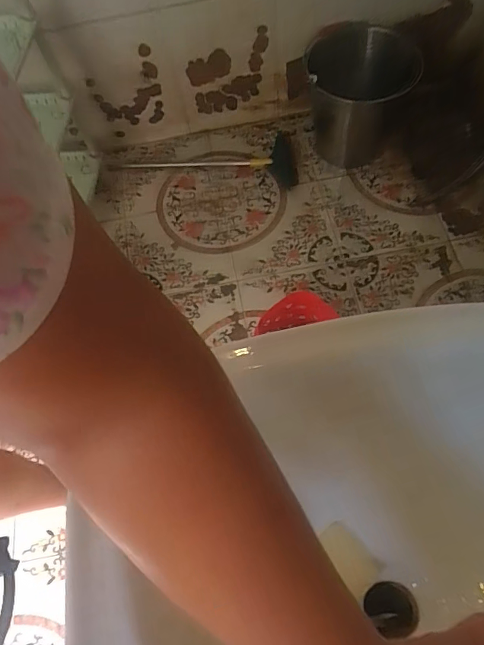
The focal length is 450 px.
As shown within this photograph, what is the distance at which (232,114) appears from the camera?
1441 mm

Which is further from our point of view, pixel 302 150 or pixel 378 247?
pixel 302 150

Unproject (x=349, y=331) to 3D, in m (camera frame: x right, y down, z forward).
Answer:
(0.092, 0.007, 0.385)

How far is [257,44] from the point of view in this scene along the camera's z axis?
4.175ft

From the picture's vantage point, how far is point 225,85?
1.357 meters

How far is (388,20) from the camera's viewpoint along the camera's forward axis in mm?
1351

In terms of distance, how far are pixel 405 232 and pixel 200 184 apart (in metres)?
0.630

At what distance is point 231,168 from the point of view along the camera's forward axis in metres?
1.405

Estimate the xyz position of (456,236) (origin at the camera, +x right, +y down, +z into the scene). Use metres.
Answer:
(0.598, -0.241, 1.246)

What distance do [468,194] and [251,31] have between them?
0.775 metres

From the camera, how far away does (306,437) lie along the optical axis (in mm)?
420

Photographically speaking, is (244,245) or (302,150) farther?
(302,150)

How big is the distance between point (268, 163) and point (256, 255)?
0.334 m

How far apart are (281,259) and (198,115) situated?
57.5 centimetres

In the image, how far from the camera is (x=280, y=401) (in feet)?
1.344

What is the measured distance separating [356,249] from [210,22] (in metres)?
0.706

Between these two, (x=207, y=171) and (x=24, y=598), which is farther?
(x=207, y=171)

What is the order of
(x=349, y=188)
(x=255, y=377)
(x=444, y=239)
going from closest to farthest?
(x=255, y=377) < (x=444, y=239) < (x=349, y=188)

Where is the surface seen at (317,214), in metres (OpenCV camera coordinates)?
(0.224, -0.318, 1.322)

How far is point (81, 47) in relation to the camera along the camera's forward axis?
1137 mm

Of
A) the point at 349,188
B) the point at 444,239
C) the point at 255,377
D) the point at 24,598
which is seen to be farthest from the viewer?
the point at 349,188

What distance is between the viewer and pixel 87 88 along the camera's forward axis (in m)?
1.243

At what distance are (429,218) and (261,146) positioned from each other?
0.568 metres
